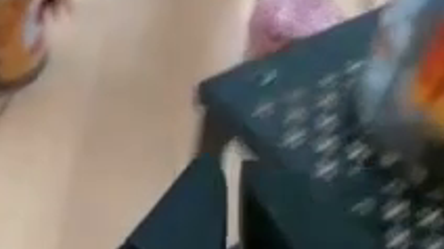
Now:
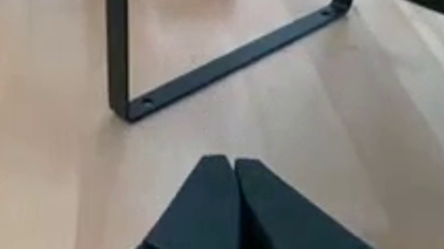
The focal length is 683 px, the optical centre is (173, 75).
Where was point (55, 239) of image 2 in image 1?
out of view
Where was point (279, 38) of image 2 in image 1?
hidden
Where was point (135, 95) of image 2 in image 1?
out of view
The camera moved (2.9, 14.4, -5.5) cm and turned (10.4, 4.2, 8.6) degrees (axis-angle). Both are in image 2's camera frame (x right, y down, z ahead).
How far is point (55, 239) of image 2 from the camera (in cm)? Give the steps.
In image 1: out of view, so can't triangulate
Depth by eye ≈ 29.4 cm
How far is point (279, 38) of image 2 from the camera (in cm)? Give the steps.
In image 1: hidden, so can't triangulate
Depth by eye ≈ 45.4 cm
